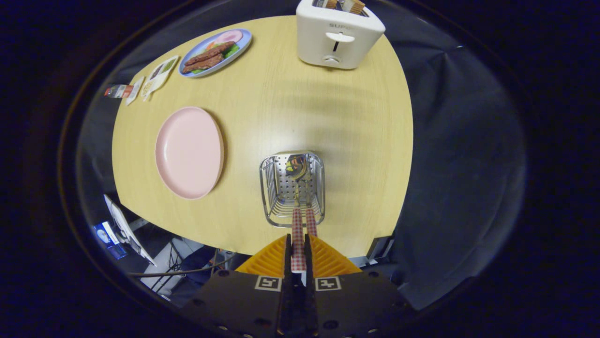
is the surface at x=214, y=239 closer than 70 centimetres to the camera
yes
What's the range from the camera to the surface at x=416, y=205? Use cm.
Approximately 44 centimetres.
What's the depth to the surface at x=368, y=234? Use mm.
About 296 millimetres.
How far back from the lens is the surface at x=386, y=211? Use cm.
29 centimetres, roughly.
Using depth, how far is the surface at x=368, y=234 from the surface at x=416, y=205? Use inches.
They're about 12 inches apart.
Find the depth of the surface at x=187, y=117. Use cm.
23 centimetres or so.
